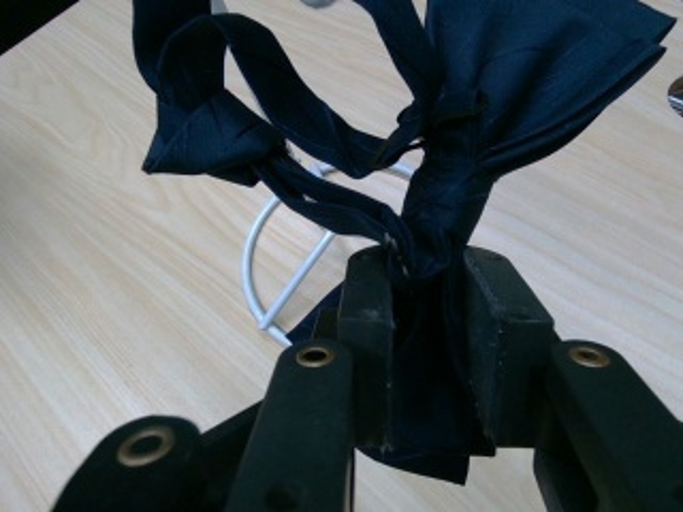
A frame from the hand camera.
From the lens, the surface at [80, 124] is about 406 millimeters away.
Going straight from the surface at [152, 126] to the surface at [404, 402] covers 358 millimeters.
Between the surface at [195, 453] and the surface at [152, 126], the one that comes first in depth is the surface at [195, 453].
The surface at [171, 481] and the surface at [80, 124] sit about 426 millimeters from each other.
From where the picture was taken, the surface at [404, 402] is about 95 millimeters away.
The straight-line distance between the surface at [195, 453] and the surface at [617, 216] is 272 millimeters.
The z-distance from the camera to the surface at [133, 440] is 61 millimeters.
